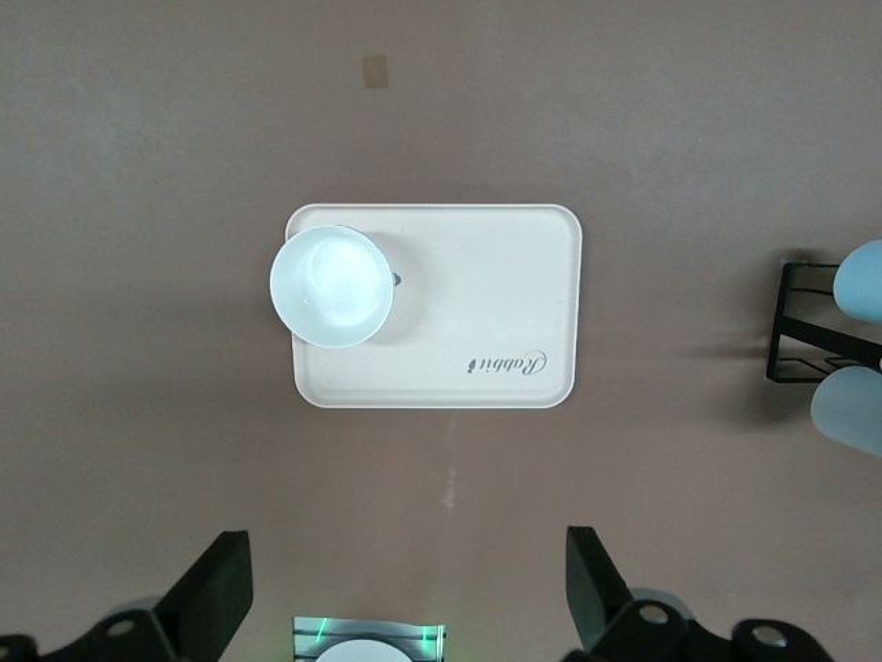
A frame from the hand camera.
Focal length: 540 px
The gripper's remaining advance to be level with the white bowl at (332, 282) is 39.8 cm.
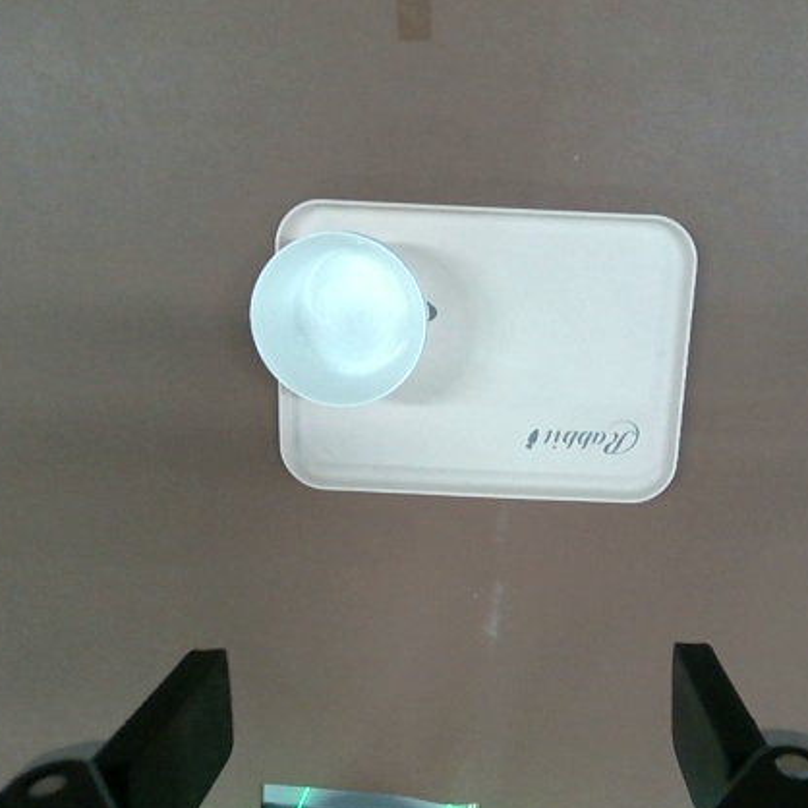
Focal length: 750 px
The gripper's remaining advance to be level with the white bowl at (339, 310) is 38.9 cm.
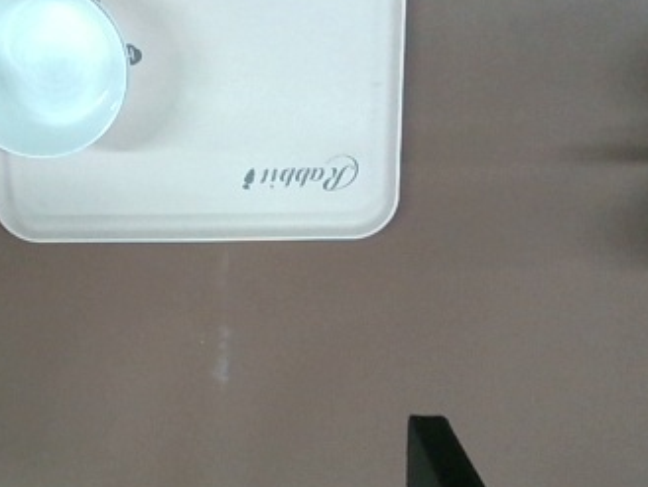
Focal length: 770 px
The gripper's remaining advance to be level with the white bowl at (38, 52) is 38.4 cm.
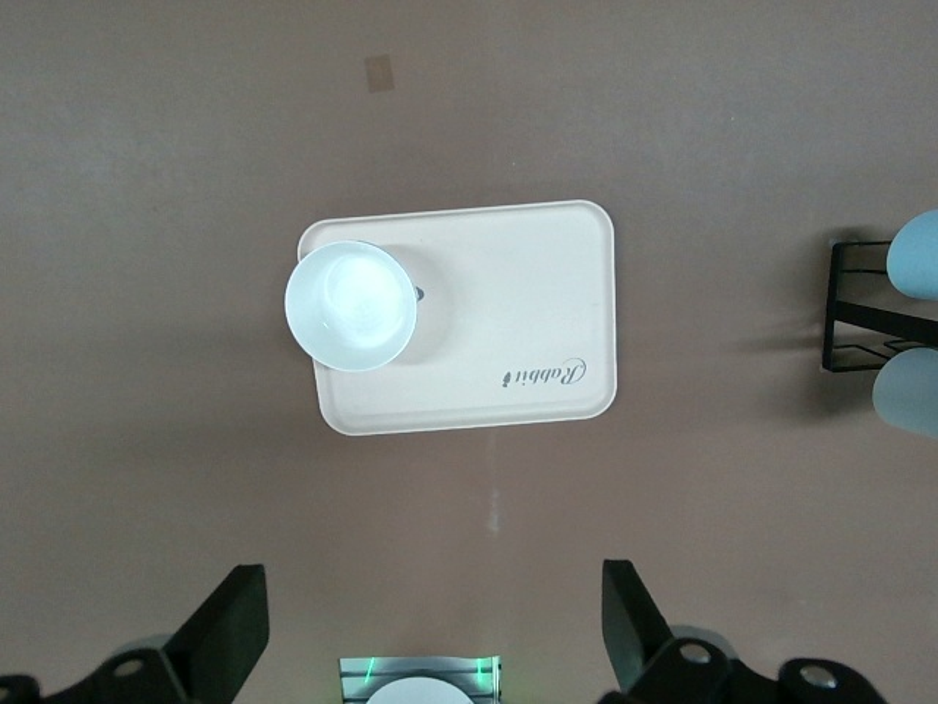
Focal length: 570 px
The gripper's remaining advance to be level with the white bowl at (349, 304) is 39.7 cm.
